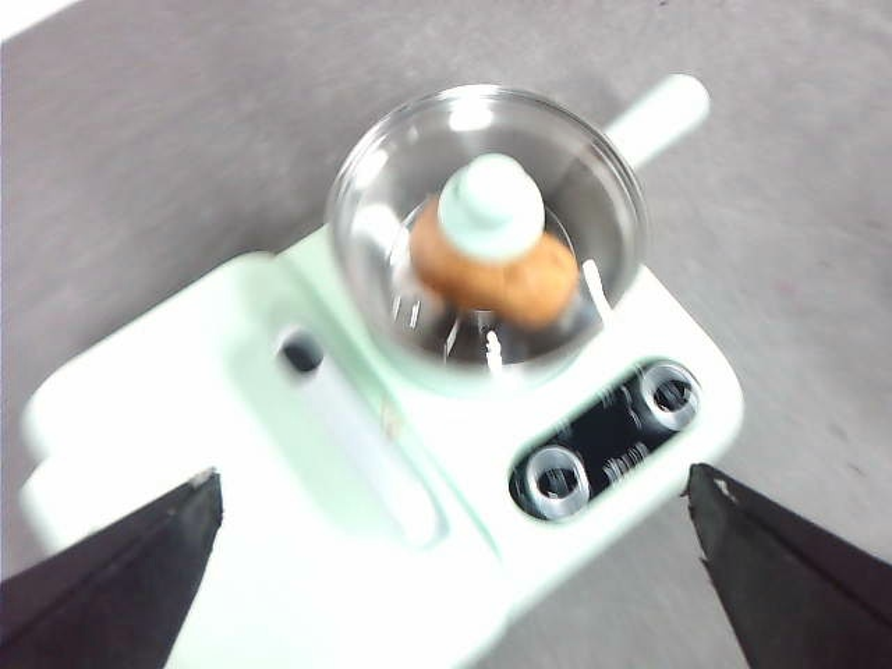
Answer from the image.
Prompt: my fingertips and the potato @ [523, 286], less than 10 cm apart?
Response: no

Prompt: How far ahead along the tool axis is the steamer @ [613, 195] from the TCP?
Response: 21.2 cm

Prompt: In the wrist camera image, what side-to-side and up-down translation aligns the tool tip with the steamer @ [613, 195]?
Response: right by 7.7 cm, up by 2.6 cm

